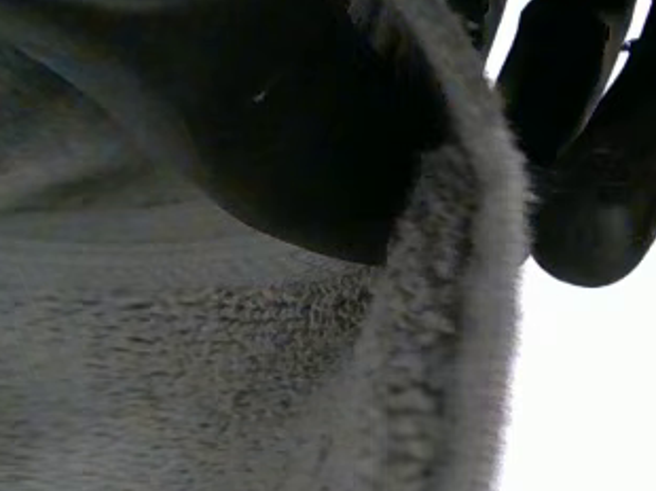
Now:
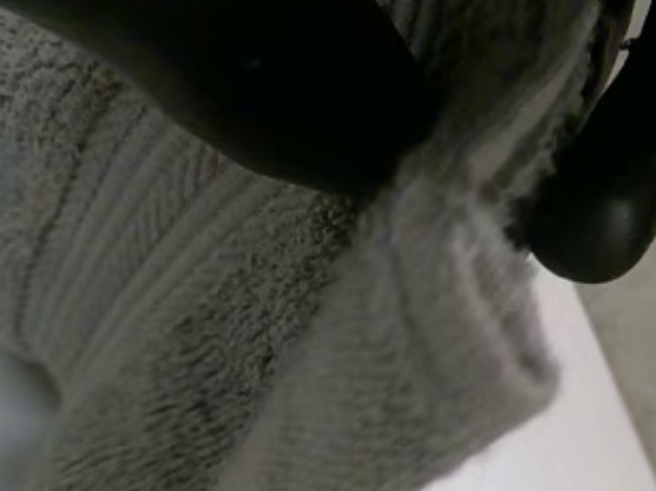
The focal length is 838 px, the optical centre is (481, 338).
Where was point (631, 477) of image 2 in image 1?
out of view
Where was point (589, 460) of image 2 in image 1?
out of view
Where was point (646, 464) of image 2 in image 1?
out of view
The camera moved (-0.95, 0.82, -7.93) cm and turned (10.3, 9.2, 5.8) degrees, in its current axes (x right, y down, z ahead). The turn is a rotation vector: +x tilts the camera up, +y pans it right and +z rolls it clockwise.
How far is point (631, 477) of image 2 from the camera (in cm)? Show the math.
Same point in image 1: out of view, so can't triangulate
Depth by eye ≈ 71.7 cm
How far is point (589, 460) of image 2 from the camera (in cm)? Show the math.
Same point in image 1: out of view, so can't triangulate
Depth by eye ≈ 66.3 cm
